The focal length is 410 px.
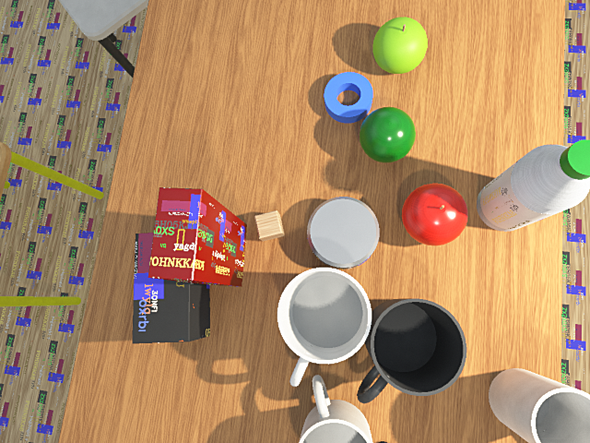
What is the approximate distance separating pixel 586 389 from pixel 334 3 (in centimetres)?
130.4

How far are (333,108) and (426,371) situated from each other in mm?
331

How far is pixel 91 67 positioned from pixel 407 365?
1.646 metres

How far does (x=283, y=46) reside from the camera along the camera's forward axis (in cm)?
57.5

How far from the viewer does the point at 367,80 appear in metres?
0.532

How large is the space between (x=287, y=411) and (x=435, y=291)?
226 millimetres

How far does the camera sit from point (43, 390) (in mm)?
1393

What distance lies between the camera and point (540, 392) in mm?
373

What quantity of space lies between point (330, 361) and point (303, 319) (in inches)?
4.47

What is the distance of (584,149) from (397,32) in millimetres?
257

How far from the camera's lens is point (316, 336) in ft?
1.623

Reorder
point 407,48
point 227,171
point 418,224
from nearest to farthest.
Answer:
point 418,224 < point 407,48 < point 227,171

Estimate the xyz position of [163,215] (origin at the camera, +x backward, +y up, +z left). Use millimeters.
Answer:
(-359, 5, 114)

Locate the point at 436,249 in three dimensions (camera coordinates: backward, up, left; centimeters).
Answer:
(-50.2, -3.4, -17.2)

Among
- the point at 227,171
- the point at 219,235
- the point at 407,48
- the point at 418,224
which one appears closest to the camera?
the point at 219,235

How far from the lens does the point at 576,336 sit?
1249mm

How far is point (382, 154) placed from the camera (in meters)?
0.483

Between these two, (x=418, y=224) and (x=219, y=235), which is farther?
(x=418, y=224)

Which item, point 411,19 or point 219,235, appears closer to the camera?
point 219,235

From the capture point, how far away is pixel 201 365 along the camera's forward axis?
19.95 inches

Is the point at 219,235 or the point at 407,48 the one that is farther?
the point at 407,48

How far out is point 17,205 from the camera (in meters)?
1.531

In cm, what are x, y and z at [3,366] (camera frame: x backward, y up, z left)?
(-142.3, -50.0, 100.5)
